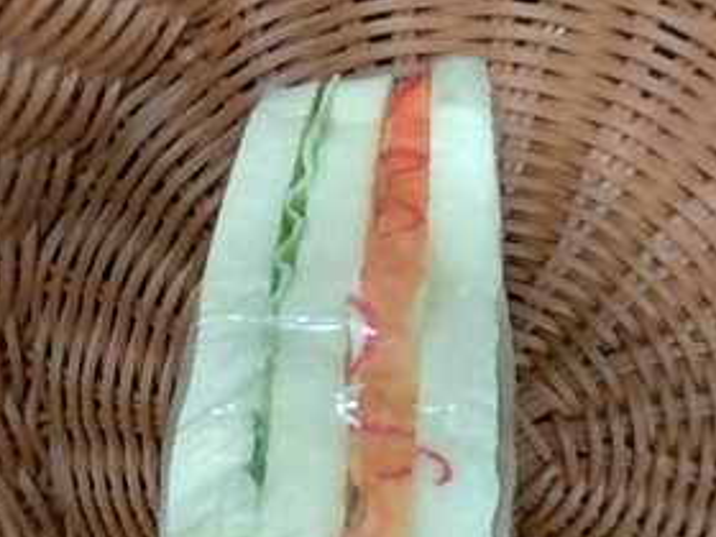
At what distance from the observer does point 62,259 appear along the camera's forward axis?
0.792ft

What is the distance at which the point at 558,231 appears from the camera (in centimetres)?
22.3

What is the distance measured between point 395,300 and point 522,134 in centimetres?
7.7

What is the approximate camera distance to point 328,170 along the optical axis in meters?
0.181

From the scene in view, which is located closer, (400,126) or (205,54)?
(400,126)

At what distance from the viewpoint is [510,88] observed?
21.9cm

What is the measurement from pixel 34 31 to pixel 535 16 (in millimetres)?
103

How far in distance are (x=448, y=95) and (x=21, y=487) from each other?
14.8cm

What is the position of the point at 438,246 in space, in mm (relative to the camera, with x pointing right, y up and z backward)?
(14, 3, -167)

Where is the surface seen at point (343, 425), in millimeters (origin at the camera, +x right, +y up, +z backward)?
(-2, -23, -143)

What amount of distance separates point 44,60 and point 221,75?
3.7 centimetres

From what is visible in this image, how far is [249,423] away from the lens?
0.472 feet

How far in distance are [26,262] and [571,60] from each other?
5.24 inches

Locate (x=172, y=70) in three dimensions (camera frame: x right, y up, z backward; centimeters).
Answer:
(-4.1, 4.3, -23.0)

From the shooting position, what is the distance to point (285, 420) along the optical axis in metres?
0.143

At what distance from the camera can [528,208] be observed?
222 millimetres

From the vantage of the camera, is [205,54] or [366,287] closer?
[366,287]

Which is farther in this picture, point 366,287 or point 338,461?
point 366,287

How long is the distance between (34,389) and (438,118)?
0.128 metres

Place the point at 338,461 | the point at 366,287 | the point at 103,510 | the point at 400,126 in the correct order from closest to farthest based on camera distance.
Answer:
the point at 338,461 < the point at 366,287 < the point at 400,126 < the point at 103,510

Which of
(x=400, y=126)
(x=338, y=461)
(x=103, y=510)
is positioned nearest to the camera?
(x=338, y=461)

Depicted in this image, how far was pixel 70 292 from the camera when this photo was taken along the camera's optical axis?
0.242 m

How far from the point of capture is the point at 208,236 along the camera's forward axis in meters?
0.231
